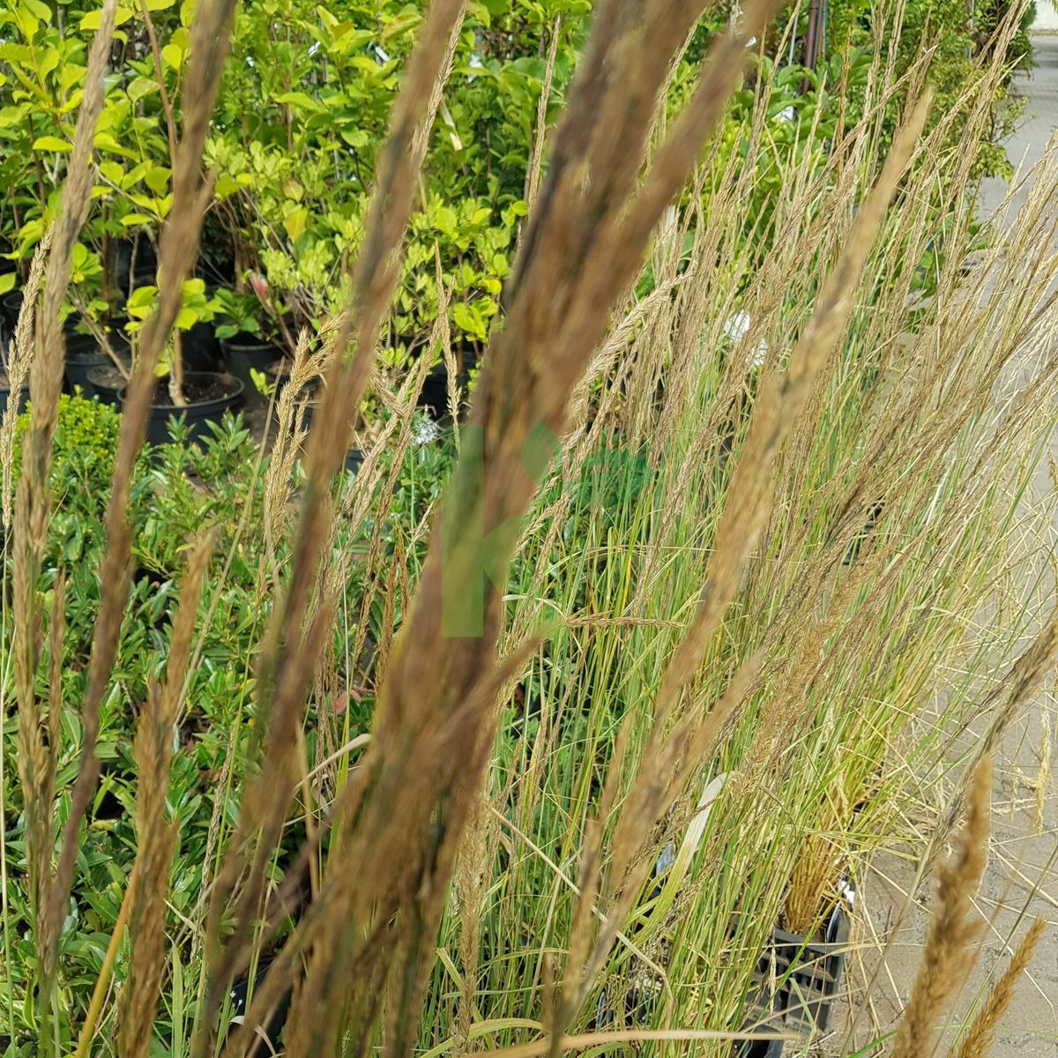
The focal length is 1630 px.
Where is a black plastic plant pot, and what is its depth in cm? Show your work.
Location: (809, 970)
Edge pixels: (788, 1031), (846, 882)
Apparent size = √((846 - 788)² + (1031 - 882)²) = 160 px
Physical size ≈ 19.7 cm
Distance from the camera = focal length · physical size / apparent size = 1630 · 19.7 / 160 = 200.7 cm
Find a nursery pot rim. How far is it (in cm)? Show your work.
Location: (199, 403)
Edge pixels: (122, 402), (243, 387)
Apparent size = √((243 - 122)² + (402 - 387)²) = 122 px
Physical size ≈ 25.8 cm
Distance from the camera = focal length · physical size / apparent size = 1630 · 25.8 / 122 = 344.7 cm
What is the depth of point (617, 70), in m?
0.98
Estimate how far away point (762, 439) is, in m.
1.09
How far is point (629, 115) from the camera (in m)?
0.98
